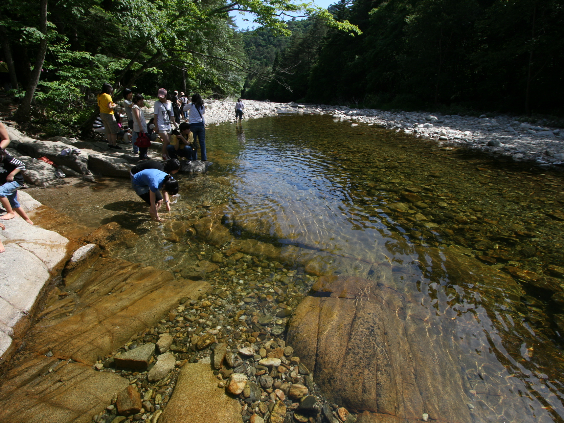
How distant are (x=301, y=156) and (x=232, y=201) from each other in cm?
525

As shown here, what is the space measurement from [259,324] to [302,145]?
34.8ft

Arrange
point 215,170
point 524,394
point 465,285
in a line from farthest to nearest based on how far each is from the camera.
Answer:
point 215,170 > point 465,285 > point 524,394

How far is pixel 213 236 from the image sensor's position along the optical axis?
16.0ft

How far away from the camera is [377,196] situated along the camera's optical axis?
662 cm

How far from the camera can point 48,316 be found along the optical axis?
3065 mm

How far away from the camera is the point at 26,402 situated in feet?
7.24

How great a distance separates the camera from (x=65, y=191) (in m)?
6.45

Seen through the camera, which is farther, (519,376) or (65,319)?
(65,319)

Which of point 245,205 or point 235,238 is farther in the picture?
point 245,205

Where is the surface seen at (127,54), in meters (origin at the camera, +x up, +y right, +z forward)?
(7.15, -6.96, 12.65)

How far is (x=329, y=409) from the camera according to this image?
2.30m

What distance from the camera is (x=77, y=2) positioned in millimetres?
8110

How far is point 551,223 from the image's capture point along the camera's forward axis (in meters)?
5.18

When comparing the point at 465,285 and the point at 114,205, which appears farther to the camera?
the point at 114,205

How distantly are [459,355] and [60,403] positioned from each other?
3.60m

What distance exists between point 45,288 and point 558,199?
32.5 feet

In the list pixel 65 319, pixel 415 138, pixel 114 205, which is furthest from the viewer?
pixel 415 138

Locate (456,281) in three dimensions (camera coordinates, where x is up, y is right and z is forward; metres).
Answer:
(-1.00, 2.48, 3.73)

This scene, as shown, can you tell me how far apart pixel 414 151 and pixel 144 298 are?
11.1 meters

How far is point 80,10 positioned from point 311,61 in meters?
57.0

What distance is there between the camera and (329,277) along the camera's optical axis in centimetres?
389

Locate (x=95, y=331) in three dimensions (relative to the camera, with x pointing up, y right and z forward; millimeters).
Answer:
(-1242, -1919, 2897)
